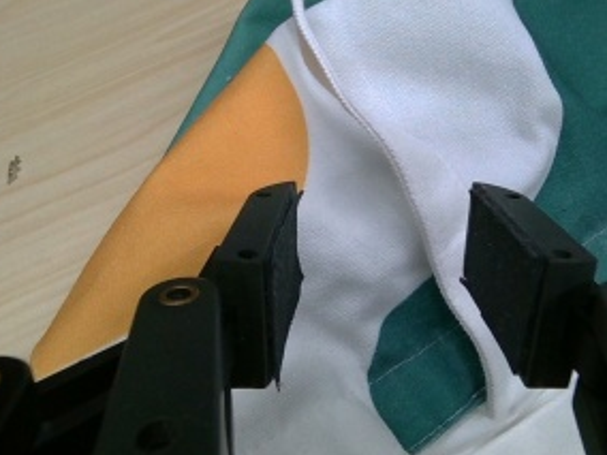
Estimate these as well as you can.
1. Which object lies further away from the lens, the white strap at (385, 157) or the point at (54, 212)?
The point at (54, 212) sits farther back.
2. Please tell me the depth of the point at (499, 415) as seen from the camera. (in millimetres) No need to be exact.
Approximately 143 millimetres.
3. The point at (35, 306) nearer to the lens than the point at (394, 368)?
no
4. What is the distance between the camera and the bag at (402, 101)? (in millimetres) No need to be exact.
Looks like 155 millimetres.
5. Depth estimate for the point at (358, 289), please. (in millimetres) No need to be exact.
That's 147 millimetres.
